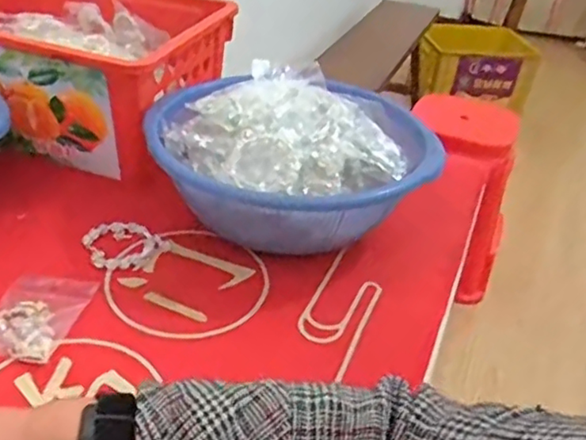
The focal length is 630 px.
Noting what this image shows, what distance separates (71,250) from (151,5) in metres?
0.349

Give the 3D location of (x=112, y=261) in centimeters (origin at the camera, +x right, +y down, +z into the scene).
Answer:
(-15.8, 3.6, 54.0)

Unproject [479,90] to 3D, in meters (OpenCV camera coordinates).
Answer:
(0.686, -0.476, 2.359)

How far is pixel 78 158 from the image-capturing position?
0.647m

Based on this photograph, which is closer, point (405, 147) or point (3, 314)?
point (3, 314)

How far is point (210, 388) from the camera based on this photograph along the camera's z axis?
33.5 centimetres

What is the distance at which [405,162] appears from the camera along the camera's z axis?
0.577 meters

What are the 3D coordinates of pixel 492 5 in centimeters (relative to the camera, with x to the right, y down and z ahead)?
(83.4, -89.8, 267.9)

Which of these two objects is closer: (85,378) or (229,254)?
(85,378)

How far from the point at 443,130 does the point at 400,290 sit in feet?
3.527

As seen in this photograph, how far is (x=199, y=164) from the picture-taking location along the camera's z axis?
21.10 inches

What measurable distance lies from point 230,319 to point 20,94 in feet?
1.087

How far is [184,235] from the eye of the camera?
587 millimetres

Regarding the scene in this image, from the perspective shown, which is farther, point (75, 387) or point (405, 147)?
point (405, 147)

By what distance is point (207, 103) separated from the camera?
1.846 feet

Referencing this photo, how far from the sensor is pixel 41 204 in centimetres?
61.3

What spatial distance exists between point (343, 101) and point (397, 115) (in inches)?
2.20

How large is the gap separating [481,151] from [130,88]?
103.1 cm

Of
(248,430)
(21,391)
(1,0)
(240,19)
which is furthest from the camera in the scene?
(240,19)

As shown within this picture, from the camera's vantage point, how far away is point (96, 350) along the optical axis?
1.508 feet

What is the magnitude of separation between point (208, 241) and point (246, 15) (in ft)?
6.937

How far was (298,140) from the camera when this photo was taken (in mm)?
532

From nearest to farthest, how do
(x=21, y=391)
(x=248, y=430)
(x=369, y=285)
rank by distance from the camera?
(x=248, y=430) → (x=21, y=391) → (x=369, y=285)
